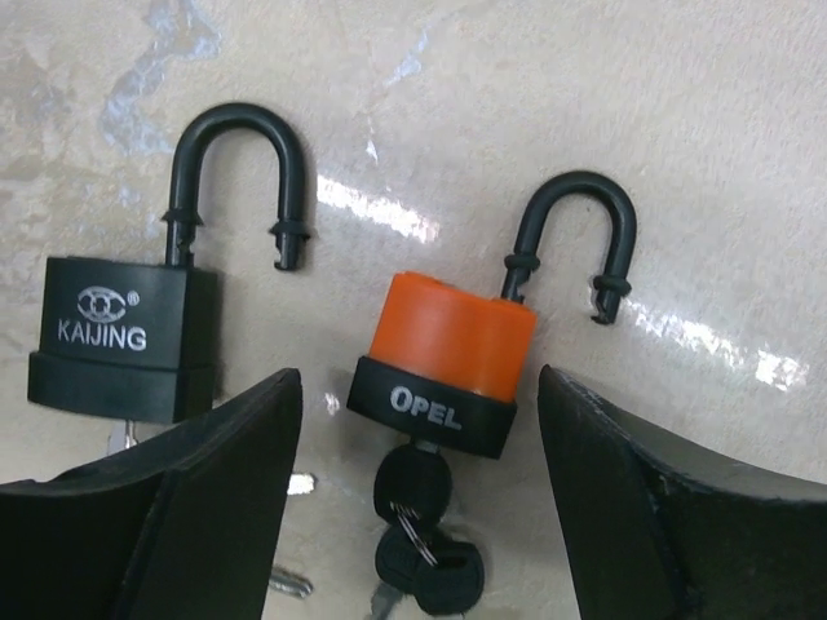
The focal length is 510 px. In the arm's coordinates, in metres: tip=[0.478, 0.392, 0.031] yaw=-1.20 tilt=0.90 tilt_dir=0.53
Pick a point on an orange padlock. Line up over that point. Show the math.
Orange padlock: at (449, 355)
Spot straight below the gripper: (419, 378)
Gap right in the picture ≈ 0.011 m
Gap up in the picture ≈ 0.008 m
Picture right, in the arm's axes = (cos(yaw), sin(yaw)) = (cos(-1.20), sin(-1.20)) = (0.362, -0.932)
Picture up, in the arm's axes = (-sin(yaw), cos(yaw)) = (0.932, 0.362)
Move = gap right × picture right + gap up × picture up = 0.011 × (0.362, -0.932) + 0.008 × (0.932, 0.362) = (0.011, -0.007) m
New position = tip + move = (0.478, 0.392) + (0.011, -0.007) = (0.489, 0.385) m
Length of the move = √(0.011² + (-0.007)²) = 0.013 m
Lined up before the move (within 0.02 m)? 0.013 < 0.02, so yes
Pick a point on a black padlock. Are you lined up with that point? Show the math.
Black padlock: at (123, 341)
Spot straight below the gripper: (419, 378)
Gap right in the picture ≈ -0.087 m
Gap up in the picture ≈ 0.011 m
Picture right, in the arm's axes = (cos(yaw), sin(yaw)) = (cos(-1.20), sin(-1.20)) = (0.362, -0.932)
Picture up, in the arm's axes = (-sin(yaw), cos(yaw)) = (0.932, 0.362)
Move = gap right × picture right + gap up × picture up = -0.087 × (0.362, -0.932) + 0.011 × (0.932, 0.362) = (-0.021, 0.085) m
New position = tip + move = (0.478, 0.392) + (-0.021, 0.085) = (0.457, 0.477) m
Length of the move = √((-0.021)² + 0.085²) = 0.088 m
Lined up (within 0.02 m)? 0.088 ≥ 0.02, so no
